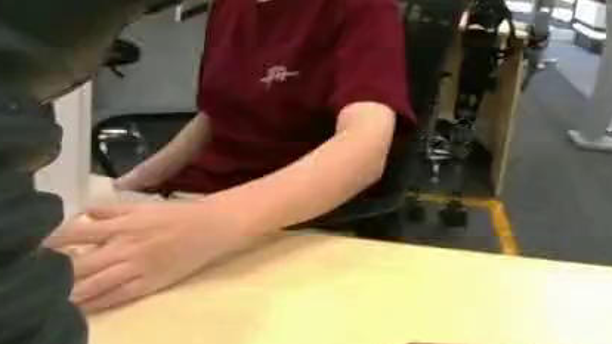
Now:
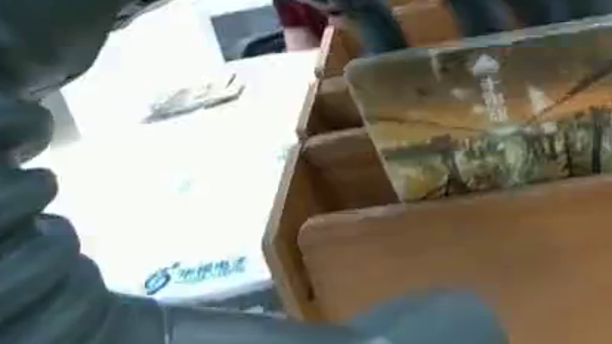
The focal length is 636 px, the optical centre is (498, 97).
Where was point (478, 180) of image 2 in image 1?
out of view
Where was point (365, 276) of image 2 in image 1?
out of view
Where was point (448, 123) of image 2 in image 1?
out of view
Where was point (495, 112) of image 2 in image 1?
out of view
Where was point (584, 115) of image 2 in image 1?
out of view
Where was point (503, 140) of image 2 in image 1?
out of view
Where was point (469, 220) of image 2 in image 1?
out of view
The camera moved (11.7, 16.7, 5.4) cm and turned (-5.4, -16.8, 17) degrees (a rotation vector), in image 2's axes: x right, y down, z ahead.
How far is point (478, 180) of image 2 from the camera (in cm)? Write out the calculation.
Match in image 1: out of view, so can't triangulate
Depth by eye ≈ 13.7 cm
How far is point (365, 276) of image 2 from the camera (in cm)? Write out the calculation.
Match in image 1: out of view, so can't triangulate
Depth by eye ≈ 14.3 cm
